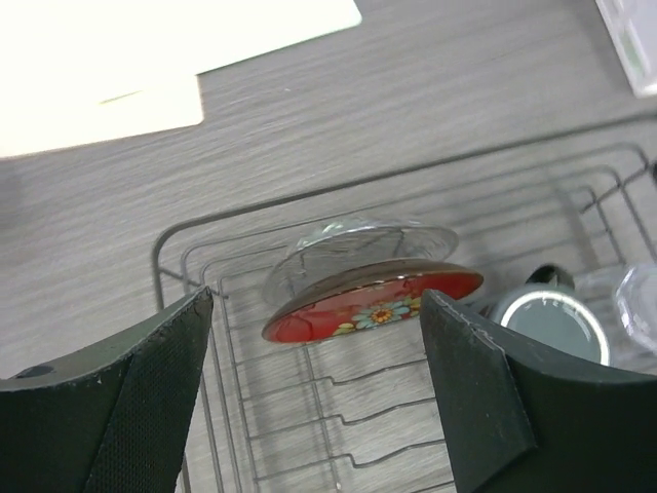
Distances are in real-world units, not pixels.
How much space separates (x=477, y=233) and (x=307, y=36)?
284mm

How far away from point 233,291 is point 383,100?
252 mm

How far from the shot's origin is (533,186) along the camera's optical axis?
0.405m

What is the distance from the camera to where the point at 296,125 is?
0.418 meters

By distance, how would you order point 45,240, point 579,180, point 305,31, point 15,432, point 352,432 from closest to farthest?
point 15,432 < point 352,432 < point 45,240 < point 579,180 < point 305,31

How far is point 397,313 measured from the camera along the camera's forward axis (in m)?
0.340

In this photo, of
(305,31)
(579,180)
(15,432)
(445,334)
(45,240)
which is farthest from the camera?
(305,31)

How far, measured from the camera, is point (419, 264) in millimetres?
237

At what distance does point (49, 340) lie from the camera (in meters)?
0.355

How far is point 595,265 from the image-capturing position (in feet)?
1.261

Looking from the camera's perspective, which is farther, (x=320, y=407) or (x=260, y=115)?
(x=260, y=115)

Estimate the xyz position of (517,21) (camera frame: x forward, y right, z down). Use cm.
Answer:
(46.1, 21.8, -26.3)

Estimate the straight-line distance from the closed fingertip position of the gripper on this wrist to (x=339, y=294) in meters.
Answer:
0.083

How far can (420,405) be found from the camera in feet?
1.139

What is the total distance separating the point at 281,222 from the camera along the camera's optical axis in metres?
0.390

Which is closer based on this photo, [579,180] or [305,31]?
[579,180]

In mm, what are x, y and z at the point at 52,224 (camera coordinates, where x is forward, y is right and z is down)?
(384, -266, -23)

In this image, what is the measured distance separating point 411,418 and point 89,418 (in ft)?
1.051

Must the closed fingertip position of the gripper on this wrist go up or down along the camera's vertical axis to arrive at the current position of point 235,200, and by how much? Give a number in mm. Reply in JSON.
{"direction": "up", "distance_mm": 65}

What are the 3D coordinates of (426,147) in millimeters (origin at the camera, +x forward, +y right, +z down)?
(415, 100, -104)

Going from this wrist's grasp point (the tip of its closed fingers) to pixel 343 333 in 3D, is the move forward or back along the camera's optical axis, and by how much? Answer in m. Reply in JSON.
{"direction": "forward", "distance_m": 0.200}

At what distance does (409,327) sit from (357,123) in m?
0.213

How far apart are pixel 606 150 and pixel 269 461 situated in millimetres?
449

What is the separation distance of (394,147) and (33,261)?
0.366m

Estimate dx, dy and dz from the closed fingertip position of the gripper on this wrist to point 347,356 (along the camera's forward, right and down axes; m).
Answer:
(0.208, 0.019, 0.078)

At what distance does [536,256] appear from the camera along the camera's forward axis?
0.386 m
